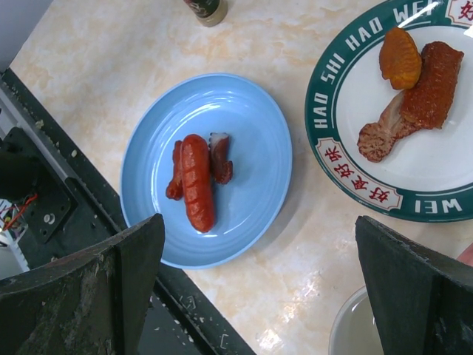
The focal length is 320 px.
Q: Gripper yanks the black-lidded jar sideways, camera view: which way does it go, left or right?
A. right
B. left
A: A. right
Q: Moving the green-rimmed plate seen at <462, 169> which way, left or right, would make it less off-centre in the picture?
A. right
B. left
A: B. left
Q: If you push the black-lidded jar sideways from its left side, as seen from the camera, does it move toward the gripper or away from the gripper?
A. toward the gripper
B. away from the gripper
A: A. toward the gripper
